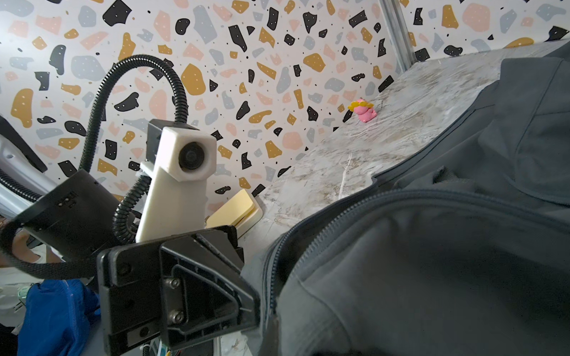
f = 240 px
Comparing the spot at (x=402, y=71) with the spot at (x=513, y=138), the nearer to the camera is the spot at (x=513, y=138).
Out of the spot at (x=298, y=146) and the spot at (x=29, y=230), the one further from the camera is the spot at (x=298, y=146).
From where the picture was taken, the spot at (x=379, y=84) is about 74 centimetres away.
